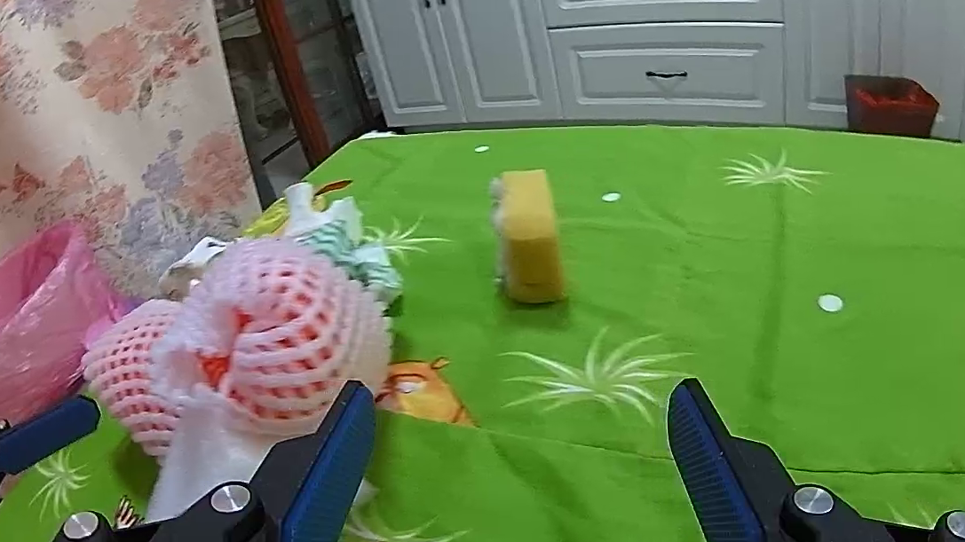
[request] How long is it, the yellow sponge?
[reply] About 69 millimetres.
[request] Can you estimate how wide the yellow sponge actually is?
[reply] About 26 millimetres, judging by the image.
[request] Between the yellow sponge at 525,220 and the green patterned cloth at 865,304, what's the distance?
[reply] They're about 171 millimetres apart.
